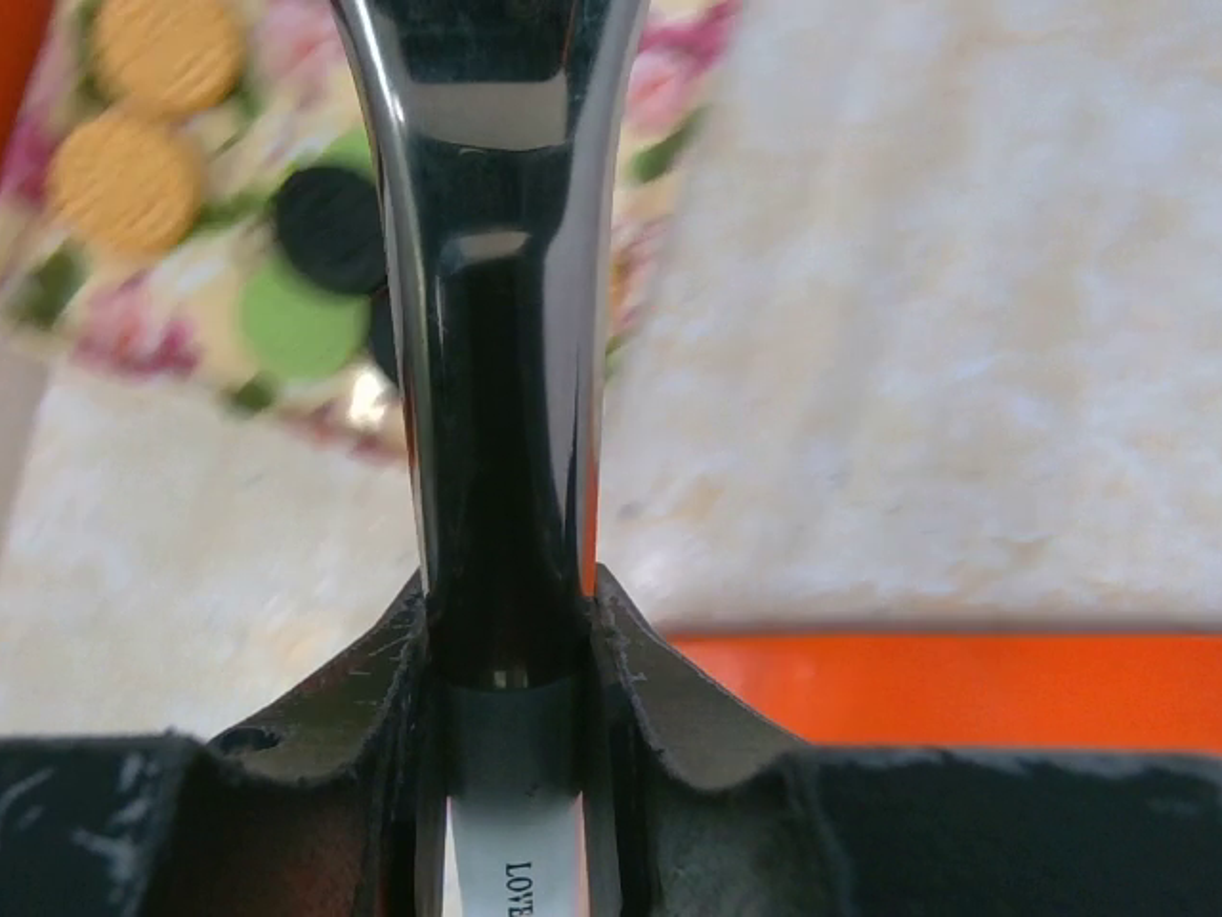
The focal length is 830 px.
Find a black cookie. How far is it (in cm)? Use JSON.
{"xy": [327, 211], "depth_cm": 27.4}
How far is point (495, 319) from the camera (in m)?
0.090
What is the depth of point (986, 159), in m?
0.327
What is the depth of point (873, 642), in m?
0.321
